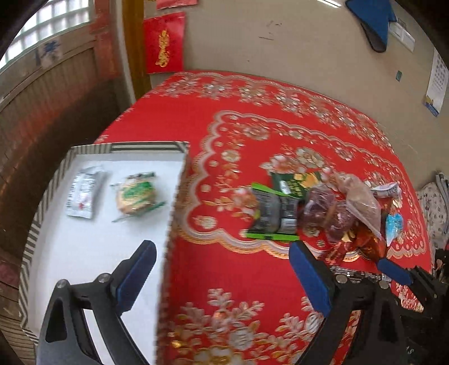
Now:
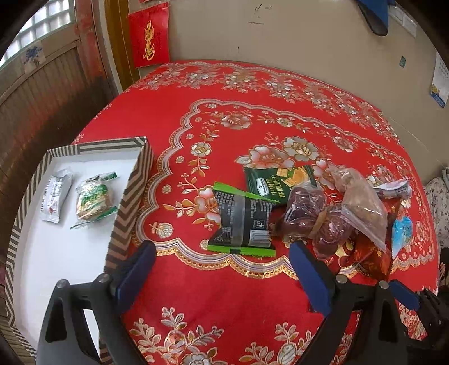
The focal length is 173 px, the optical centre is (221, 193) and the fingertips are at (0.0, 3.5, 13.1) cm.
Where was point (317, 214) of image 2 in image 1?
[328, 208]
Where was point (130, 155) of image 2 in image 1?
[171, 157]
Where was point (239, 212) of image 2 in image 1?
[275, 205]
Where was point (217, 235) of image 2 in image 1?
[253, 224]
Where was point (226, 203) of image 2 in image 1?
[264, 198]
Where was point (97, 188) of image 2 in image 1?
[140, 184]
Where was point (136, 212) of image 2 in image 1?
[179, 207]
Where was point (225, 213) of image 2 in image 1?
[264, 206]
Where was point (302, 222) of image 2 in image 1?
[317, 214]
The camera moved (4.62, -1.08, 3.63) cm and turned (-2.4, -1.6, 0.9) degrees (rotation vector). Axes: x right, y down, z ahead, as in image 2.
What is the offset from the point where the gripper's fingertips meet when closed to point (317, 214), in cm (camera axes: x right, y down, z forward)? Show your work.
Same point in image 1: (328, 208)
Lens distortion: too large to triangulate
Depth by eye ≈ 13.7 cm
Right of the camera ≈ 8.6 cm
Down from the camera ≈ 1.9 cm
From the fingertips = (right, down, depth) − fingertips = (8.6, 1.9, 13.7) − (0.0, 3.5, 13.1) = (8.6, -1.6, 0.6) cm
Between the fingers? no
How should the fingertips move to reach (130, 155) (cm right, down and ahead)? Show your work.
Same point in image 1: (171, 157)
Lens distortion: too large to triangulate
Depth by eye ≈ 19.1 cm
Right of the camera ≈ -11.4 cm
Down from the camera ≈ -4.7 cm
From the fingertips = (right, down, depth) − fingertips = (-11.4, -4.7, 19.1) − (0.0, 3.5, 13.1) = (-11.4, -8.2, 6.0) cm
Between the fingers? no
